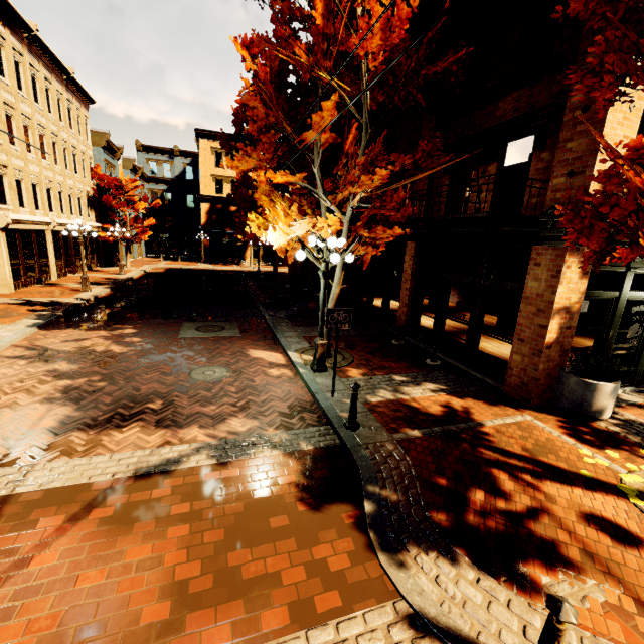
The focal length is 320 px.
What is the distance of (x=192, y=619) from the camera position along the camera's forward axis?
2.95 metres

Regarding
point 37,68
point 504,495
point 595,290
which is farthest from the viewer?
point 37,68

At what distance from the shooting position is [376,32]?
5.52m

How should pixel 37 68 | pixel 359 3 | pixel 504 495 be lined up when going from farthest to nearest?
pixel 37 68 > pixel 359 3 > pixel 504 495

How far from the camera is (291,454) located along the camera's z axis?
209 inches

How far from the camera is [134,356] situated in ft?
29.7

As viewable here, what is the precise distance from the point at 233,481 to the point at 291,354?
5.08 metres

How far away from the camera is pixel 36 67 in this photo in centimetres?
1855

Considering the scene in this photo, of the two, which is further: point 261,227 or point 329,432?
point 261,227

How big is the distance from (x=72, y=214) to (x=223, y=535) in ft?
91.4

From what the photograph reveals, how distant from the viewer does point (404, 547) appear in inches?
147

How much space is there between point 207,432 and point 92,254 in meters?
28.2

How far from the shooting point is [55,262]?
20547 mm

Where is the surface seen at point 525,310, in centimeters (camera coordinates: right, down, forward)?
(460, -26, 727)

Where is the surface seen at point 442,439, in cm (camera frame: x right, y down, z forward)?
(217, 211, 580)

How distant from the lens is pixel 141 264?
3488 cm

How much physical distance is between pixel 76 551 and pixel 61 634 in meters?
0.85

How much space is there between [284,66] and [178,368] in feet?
27.7

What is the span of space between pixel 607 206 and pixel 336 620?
5.72 metres

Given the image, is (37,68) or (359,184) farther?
(37,68)

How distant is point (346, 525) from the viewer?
4.03 metres

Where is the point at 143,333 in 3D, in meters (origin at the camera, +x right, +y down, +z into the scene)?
(-6.19, 0.40, 11.16)

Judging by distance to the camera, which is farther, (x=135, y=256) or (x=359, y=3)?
(x=135, y=256)
